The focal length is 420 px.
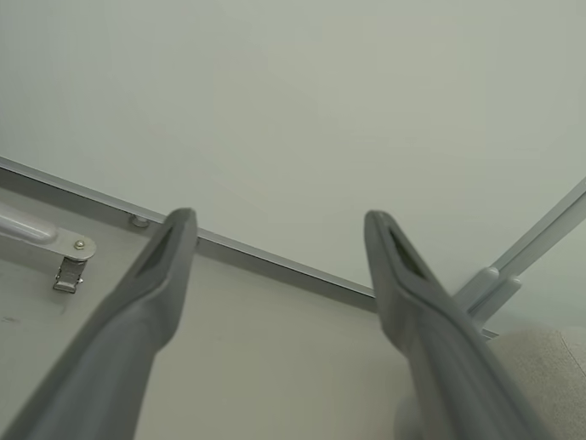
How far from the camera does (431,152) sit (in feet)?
2.281

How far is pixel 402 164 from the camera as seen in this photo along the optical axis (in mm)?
706

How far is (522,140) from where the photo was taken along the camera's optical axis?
69.3cm

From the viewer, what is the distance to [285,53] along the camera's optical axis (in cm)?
57.0

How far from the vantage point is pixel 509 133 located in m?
0.684

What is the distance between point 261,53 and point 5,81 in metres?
0.374

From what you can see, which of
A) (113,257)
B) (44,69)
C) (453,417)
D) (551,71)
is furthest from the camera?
(113,257)

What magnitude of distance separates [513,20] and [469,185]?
27.9 cm

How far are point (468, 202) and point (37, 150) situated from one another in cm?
74.4

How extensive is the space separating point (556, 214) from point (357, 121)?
457mm

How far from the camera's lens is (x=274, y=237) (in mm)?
786

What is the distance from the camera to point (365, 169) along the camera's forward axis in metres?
0.707

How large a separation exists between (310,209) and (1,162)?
20.77 inches

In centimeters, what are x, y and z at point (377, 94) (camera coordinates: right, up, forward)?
(12.8, 18.8, 62.2)

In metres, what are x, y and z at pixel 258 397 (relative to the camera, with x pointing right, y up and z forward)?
(-0.055, -0.282, 0.667)

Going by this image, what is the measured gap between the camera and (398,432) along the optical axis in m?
0.756

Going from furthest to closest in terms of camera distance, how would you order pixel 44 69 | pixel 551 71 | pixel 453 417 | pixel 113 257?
pixel 113 257 → pixel 551 71 → pixel 44 69 → pixel 453 417

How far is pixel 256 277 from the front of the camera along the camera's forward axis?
86.5cm

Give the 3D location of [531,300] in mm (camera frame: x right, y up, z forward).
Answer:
(537, -179, 958)

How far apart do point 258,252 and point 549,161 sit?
54.1cm

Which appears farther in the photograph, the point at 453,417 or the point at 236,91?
the point at 236,91

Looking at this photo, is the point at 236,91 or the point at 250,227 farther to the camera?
the point at 250,227

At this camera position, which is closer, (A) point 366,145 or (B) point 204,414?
(B) point 204,414
